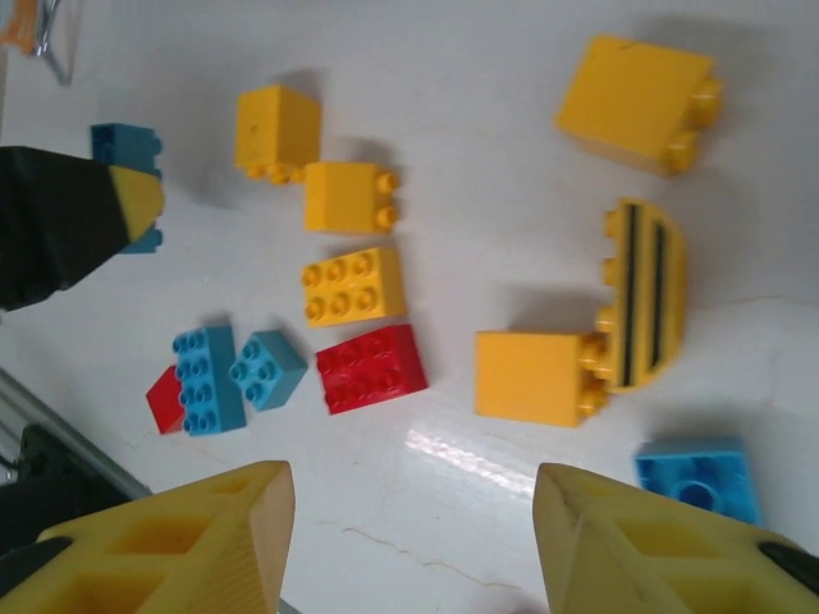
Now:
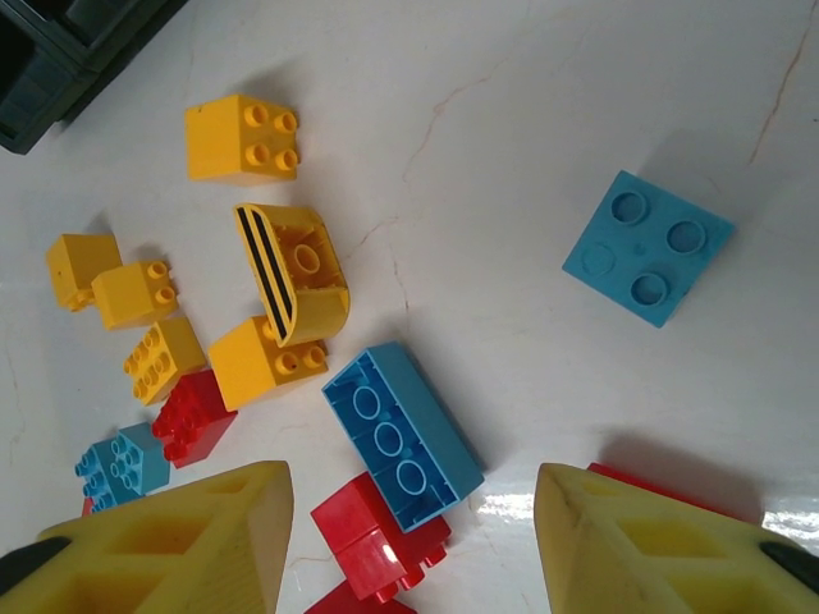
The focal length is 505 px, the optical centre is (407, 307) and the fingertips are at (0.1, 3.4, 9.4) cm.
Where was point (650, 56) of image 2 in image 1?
out of view
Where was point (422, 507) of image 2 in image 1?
out of view
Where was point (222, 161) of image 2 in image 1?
[626, 131]
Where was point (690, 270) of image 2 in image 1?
out of view
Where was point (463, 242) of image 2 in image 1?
out of view
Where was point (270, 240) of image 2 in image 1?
[672, 271]
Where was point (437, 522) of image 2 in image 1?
out of view
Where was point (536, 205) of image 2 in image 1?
out of view
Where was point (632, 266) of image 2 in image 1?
out of view
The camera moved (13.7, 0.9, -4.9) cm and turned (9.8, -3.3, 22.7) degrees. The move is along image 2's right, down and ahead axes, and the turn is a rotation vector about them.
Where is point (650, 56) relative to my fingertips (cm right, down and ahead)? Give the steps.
In image 1: out of view, so can't triangulate
Estimated depth: about 14.6 cm
Right of the camera = (x - centre x) * depth / focal length = (650 - 407) * 14.6 / 505 = 7.0 cm
Down from the camera = (y - centre y) * depth / focal length = (56 - 307) * 14.6 / 505 = -7.3 cm
Offset = (right, down, depth) - fingertips = (7.0, -7.3, 14.6) - (0.1, 3.4, 9.4) = (6.9, -10.7, 5.2) cm
Between the fingers? no
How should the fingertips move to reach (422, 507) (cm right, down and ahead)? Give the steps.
In image 1: out of view, so can't triangulate
Estimated depth: about 18.7 cm
Right of the camera = (x - centre x) * depth / focal length = (422 - 407) * 18.7 / 505 = 0.6 cm
Down from the camera = (y - centre y) * depth / focal length = (507 - 307) * 18.7 / 505 = 7.4 cm
Offset = (right, down, depth) - fingertips = (0.6, 7.4, 18.7) - (0.1, 3.4, 9.4) = (0.5, 4.0, 9.3) cm
Between the fingers? no
